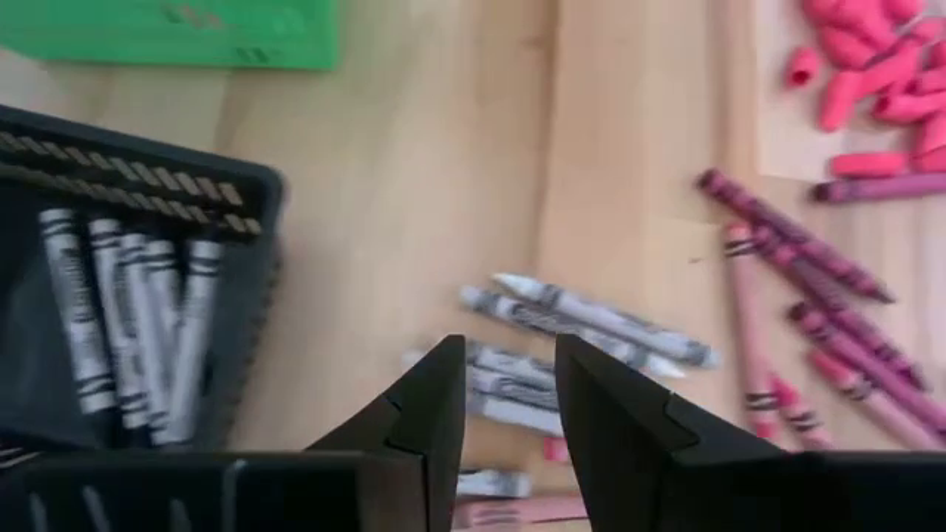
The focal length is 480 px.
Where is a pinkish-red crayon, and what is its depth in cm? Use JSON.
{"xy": [720, 189], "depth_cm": 20.0}
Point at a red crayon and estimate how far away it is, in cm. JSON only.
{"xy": [846, 379], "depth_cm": 18.5}
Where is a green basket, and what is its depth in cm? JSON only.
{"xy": [277, 34], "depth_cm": 17.1}
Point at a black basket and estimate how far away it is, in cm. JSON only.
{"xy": [188, 192], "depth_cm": 15.3}
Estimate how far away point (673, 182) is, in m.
0.205
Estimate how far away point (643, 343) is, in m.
0.182
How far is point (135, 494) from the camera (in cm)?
3.5
